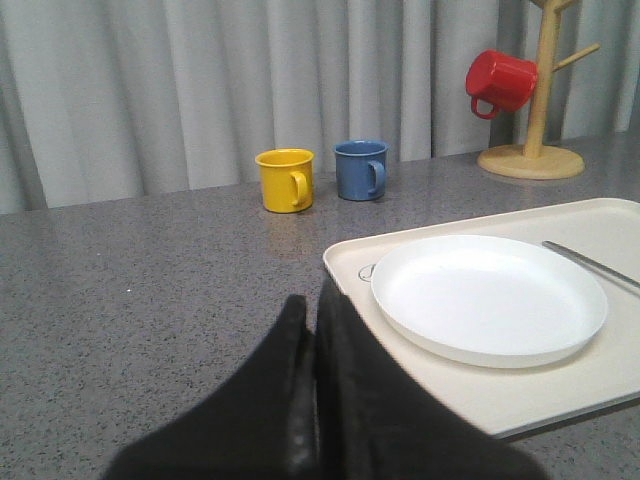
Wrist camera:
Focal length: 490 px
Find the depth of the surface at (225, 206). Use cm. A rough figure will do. 68 centimeters from the camera.
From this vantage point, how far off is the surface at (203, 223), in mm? It's roughly 622 millimeters from the lens.
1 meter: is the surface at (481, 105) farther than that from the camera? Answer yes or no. no
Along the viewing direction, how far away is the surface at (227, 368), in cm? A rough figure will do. Depth: 36 centimeters.
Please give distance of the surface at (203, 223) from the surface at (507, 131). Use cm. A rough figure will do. About 57 centimeters, straight-line.
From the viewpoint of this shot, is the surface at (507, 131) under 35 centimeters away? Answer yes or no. no
